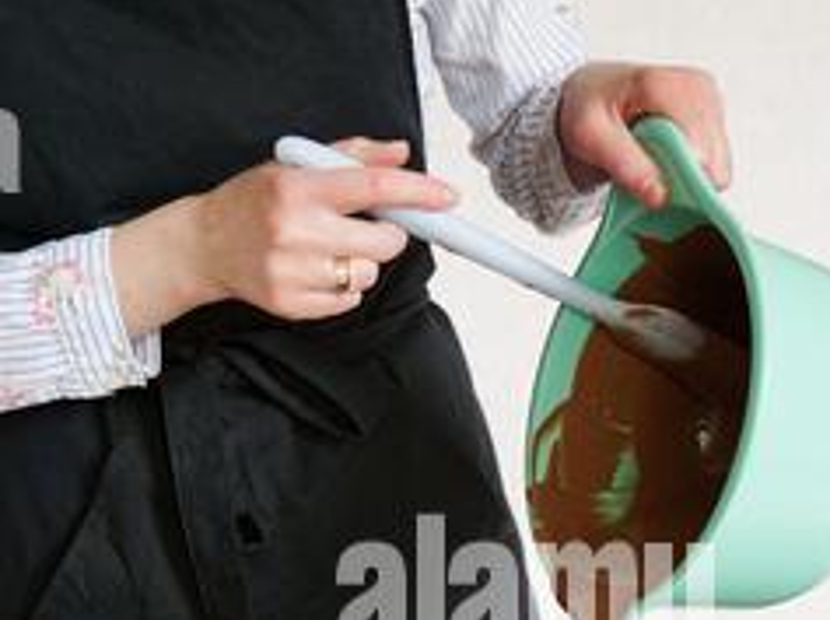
(1) How long is the spatula handle, as best you can tell?
A: 17 centimetres B: 10 centimetres
Solution: A
